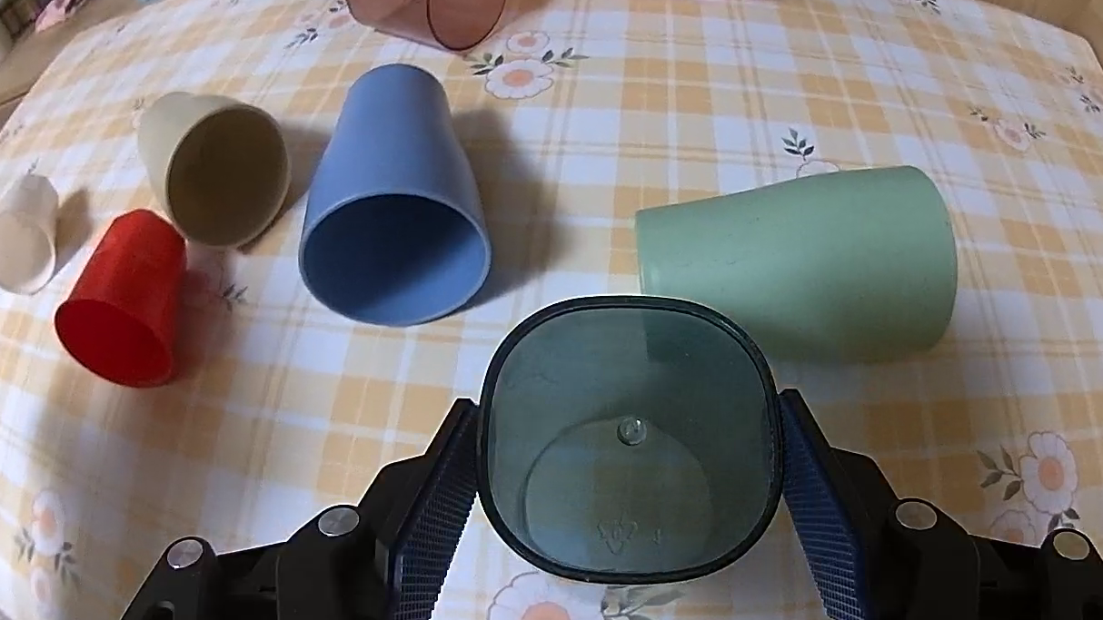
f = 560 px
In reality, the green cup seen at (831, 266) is 6.0cm wide.
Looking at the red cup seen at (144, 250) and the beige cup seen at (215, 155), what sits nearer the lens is the red cup.
